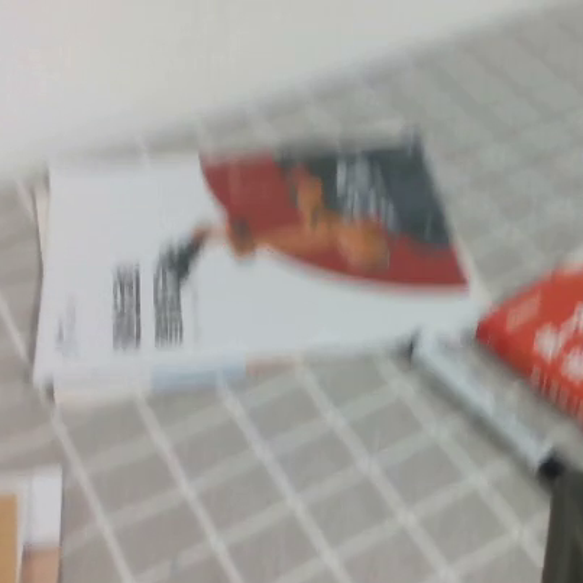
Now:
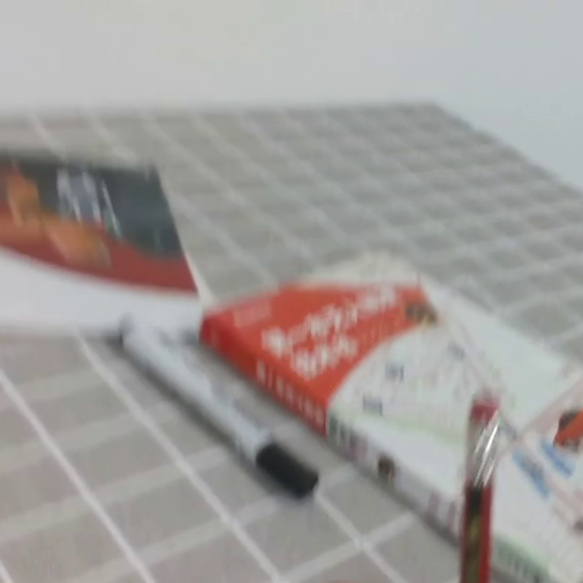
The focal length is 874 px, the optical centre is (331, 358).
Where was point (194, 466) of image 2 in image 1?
[485, 477]
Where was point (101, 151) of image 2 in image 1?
[368, 124]
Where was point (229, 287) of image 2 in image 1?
[499, 270]
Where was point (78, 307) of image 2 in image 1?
[371, 319]
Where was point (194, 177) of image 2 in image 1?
[456, 136]
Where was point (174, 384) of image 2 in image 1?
[460, 394]
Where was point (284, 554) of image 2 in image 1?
hidden
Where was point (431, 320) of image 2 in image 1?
out of view
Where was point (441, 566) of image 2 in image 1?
out of view
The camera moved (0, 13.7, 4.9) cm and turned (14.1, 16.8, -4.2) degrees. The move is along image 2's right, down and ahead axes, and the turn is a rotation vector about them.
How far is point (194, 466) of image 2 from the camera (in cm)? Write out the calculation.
Same point in image 1: (485, 477)
Lens distortion: small
Corrected for the turn = (485, 477) rotated by (-14.1, -16.8, 4.2) degrees = (209, 710)
Shift in y = 710 - 466 = 244 px
Pixels from centre = 710 - 358 = 352 px
Depth = (focal length * move down - pixels from centre * move ahead) / shift = (874 * 13.7 - 352 * 4.9) / 244 = (11973.8 - 1724.8) / 244 = 10249 / 244 = 42.0 cm
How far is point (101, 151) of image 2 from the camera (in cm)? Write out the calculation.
Same point in image 1: (368, 124)
Lens distortion: small
Corrected for the turn = (368, 124) rotated by (-14.1, -16.8, 4.2) degrees = (118, 336)
Shift in y = 336 - 151 = 185 px
Pixels from centre = 336 - 358 = -22 px
Depth = (focal length * move down - pixels from centre * move ahead) / shift = (874 * 13.7 - (-22) * 4.9) / 185 = (11973.8 - (-107.8)) / 185 = 12081.6 / 185 = 65.3 cm
